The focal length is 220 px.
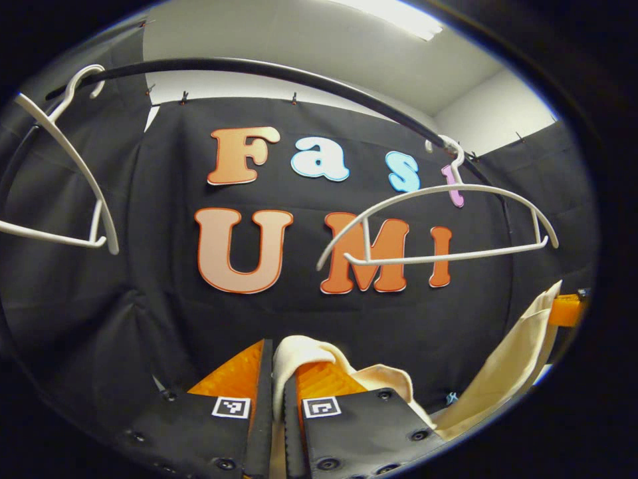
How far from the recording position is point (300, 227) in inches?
27.96

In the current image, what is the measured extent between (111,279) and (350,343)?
2.772ft

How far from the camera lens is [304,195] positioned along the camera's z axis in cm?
73.6

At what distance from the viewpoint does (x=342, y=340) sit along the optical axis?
2.248ft

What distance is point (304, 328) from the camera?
65.6 cm

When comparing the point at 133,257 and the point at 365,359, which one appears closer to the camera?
the point at 133,257

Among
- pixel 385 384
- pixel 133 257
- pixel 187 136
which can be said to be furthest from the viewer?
pixel 187 136

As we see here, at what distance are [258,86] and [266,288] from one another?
142.3 centimetres

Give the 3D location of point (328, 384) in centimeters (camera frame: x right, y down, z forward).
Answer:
(0.9, 7.4, 7.6)

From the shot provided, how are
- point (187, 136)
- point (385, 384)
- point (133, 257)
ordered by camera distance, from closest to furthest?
point (385, 384)
point (133, 257)
point (187, 136)

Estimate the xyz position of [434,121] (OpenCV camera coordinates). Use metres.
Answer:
(1.436, -1.517, 1.834)

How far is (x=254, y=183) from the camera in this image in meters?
0.701

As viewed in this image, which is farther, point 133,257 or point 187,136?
point 187,136

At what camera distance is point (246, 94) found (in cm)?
100.6

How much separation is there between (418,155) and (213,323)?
1222 mm

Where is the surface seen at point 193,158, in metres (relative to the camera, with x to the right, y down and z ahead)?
(-0.462, -0.362, 0.649)

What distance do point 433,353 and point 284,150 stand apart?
3.922 feet

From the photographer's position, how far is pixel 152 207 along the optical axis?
1.894 ft

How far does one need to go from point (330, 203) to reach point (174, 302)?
0.685 m

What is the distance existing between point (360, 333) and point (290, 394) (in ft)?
2.403

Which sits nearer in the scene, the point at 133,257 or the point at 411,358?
the point at 133,257

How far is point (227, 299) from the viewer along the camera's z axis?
2.019 ft

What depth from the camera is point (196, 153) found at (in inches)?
25.75
